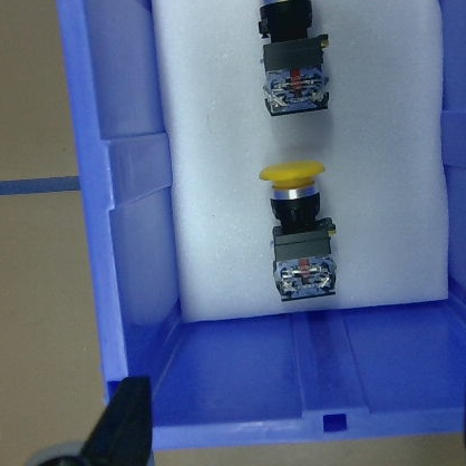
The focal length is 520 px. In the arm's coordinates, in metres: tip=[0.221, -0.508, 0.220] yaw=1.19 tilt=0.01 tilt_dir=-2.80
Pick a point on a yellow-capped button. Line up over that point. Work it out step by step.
Yellow-capped button: at (293, 175)
Spot straight below the gripper: (297, 273)
Error right in the picture ≈ -0.001 m
Error up in the picture ≈ 0.057 m
Picture right, in the arm's axes = (cos(yaw), sin(yaw)) = (cos(1.19), sin(1.19)) = (0.372, 0.928)
Picture up, in the arm's axes = (-sin(yaw), cos(yaw)) = (-0.928, 0.372)
Move = error right × picture right + error up × picture up = -0.001 × (0.372, 0.928) + 0.057 × (-0.928, 0.372) = (-0.053, 0.020) m
Goal = tip + move = (0.221, -0.508) + (-0.053, 0.020) = (0.168, -0.488) m
Distance to move = √((-0.053)² + 0.020²) = 0.057 m
Already lined up (within 0.02 m)? 0.057 ≥ 0.02, so no
